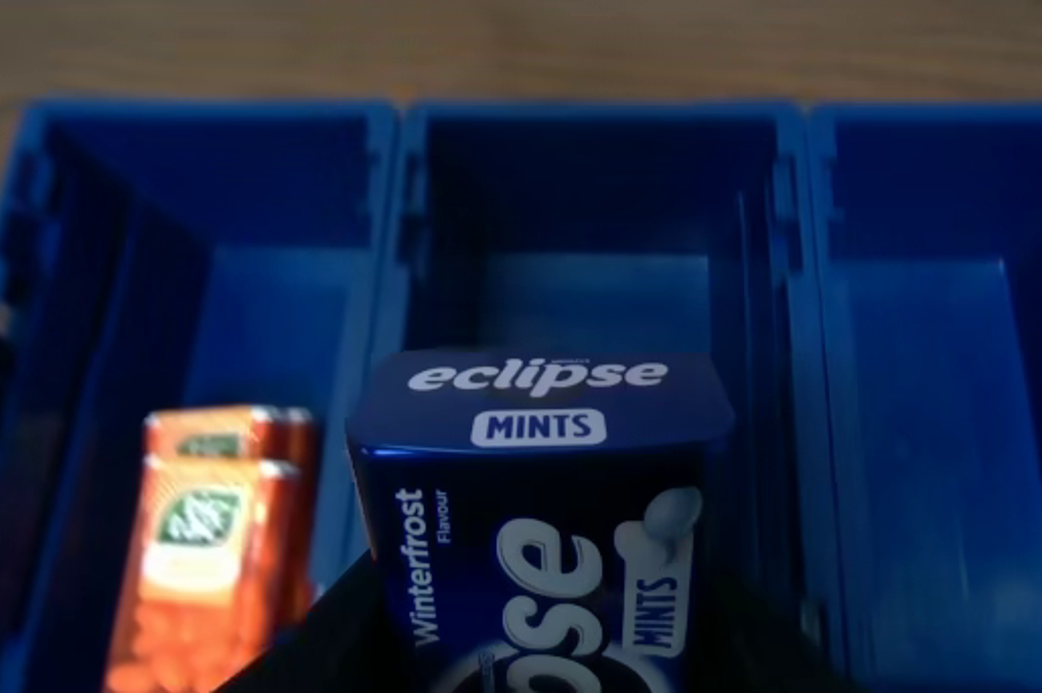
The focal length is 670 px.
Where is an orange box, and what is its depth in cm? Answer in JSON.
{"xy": [207, 570], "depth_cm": 16.5}
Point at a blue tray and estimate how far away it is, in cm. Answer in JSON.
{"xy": [927, 266], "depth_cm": 22.9}
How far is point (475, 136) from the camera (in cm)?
17.1
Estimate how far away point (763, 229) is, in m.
0.167
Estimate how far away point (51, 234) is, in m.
0.163
